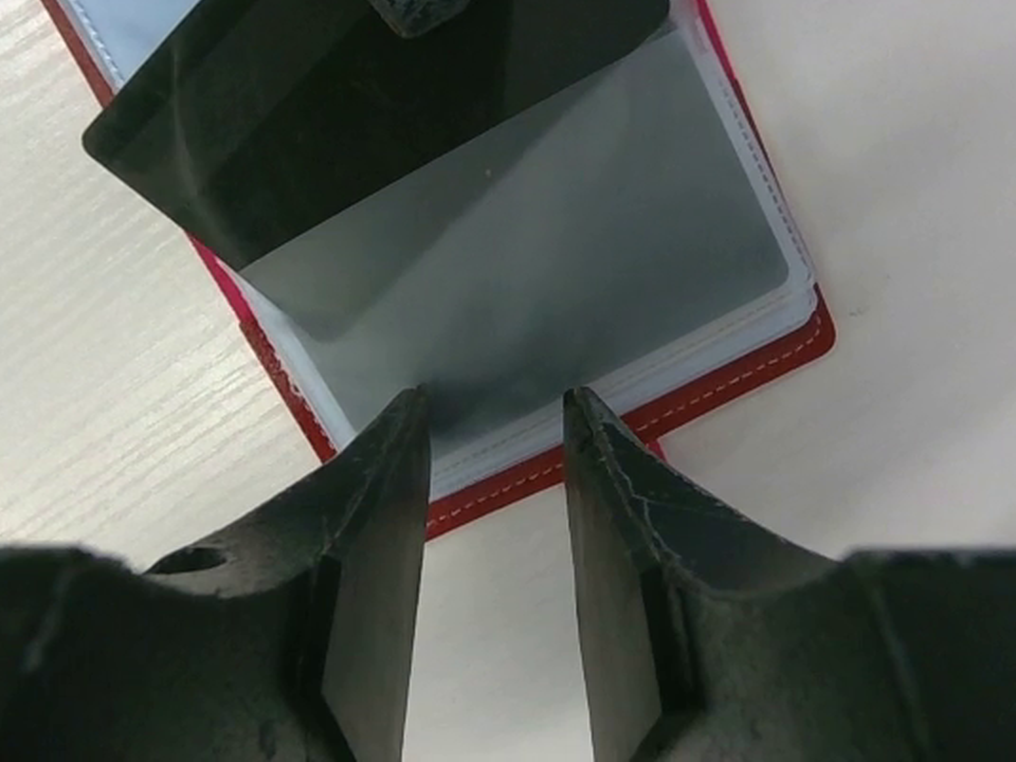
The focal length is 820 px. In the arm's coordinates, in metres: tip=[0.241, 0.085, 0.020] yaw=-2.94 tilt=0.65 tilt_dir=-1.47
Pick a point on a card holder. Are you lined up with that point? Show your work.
Card holder: pixel (577, 258)
Spot straight below the gripper: (494, 397)
Offset right in the image: about 0.015 m
Offset up in the image: about 0.027 m
Image right, in the arm's axes = (cos(yaw), sin(yaw)) = (cos(-2.94), sin(-2.94)) = (-0.980, -0.200)
Image up, in the arm's axes = (-sin(yaw), cos(yaw)) = (0.200, -0.980)
Move = offset right * image right + offset up * image up = 0.015 * (-0.980, -0.200) + 0.027 * (0.200, -0.980) = (-0.009, -0.029) m
New position = tip + move = (0.241, 0.085) + (-0.009, -0.029) = (0.232, 0.056) m
Length of the move = sqrt((-0.009)^2 + (-0.029)^2) = 0.030 m
Lined up (within 0.02 m)? 0.030 >= 0.02, so no
